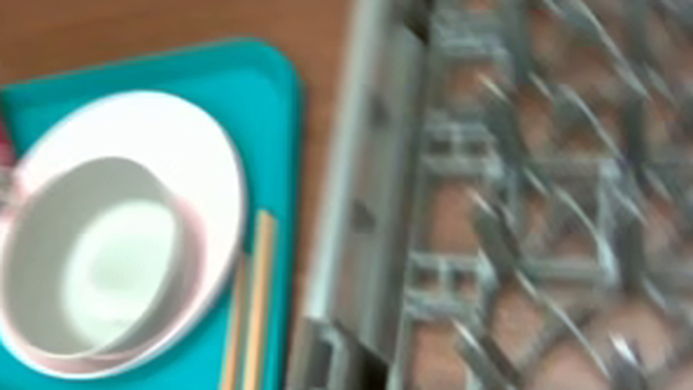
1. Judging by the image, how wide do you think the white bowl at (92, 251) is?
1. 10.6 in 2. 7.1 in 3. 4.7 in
3
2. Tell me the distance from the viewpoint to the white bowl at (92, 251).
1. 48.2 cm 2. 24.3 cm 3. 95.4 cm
1
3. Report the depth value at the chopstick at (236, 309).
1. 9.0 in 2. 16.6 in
2
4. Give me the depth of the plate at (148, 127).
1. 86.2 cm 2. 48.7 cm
2
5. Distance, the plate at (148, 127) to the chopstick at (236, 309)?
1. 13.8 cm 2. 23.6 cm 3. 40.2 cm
1
